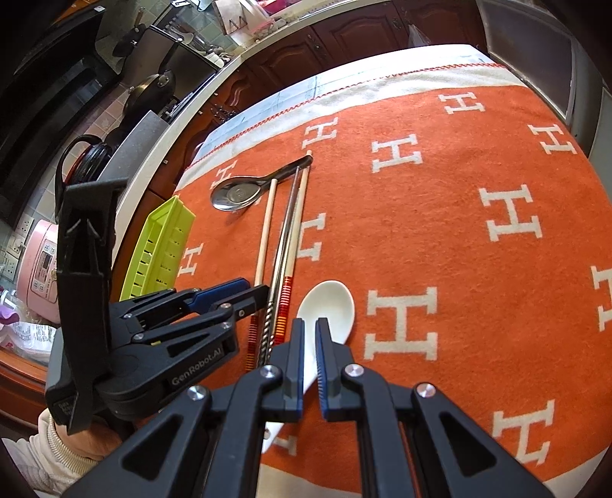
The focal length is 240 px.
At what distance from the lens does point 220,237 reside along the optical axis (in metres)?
0.269

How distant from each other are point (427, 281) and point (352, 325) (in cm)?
5.7

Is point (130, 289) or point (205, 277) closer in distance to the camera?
point (205, 277)

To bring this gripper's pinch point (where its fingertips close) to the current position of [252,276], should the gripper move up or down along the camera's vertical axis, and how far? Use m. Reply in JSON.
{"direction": "up", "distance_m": 0.025}

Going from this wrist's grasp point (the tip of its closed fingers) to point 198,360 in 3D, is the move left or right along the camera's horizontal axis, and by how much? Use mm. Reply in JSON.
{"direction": "left", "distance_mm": 53}

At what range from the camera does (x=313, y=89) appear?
0.331 metres

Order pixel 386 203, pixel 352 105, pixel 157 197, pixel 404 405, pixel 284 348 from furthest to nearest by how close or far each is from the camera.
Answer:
pixel 157 197 → pixel 352 105 → pixel 386 203 → pixel 284 348 → pixel 404 405

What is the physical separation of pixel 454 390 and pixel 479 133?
0.208m

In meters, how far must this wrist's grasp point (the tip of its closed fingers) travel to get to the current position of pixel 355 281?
0.050

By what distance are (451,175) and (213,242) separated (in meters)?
0.263

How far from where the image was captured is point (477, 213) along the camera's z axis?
128 mm

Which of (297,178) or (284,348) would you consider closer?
(284,348)

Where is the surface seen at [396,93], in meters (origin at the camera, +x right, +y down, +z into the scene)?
(0.111, -0.210, 0.217)

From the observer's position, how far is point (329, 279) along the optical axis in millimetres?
170

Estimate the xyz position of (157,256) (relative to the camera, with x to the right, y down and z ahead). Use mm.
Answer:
(-200, -10, 267)

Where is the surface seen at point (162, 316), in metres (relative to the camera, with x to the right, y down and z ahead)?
(-0.109, 0.040, 0.150)

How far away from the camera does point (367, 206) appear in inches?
7.01

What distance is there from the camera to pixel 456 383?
0.099 m

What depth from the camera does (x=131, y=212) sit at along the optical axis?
40.5 centimetres

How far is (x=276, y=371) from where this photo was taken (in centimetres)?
7.8

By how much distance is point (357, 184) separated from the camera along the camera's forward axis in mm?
192

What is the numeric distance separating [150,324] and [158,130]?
64.6 centimetres

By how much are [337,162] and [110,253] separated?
20.6cm

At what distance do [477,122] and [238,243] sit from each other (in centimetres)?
28.0

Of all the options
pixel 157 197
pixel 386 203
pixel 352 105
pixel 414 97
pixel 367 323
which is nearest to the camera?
pixel 367 323

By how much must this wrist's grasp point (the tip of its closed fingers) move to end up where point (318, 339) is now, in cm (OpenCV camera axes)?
(0.4, -0.2, -2.7)

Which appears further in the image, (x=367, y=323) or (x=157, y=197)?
(x=157, y=197)
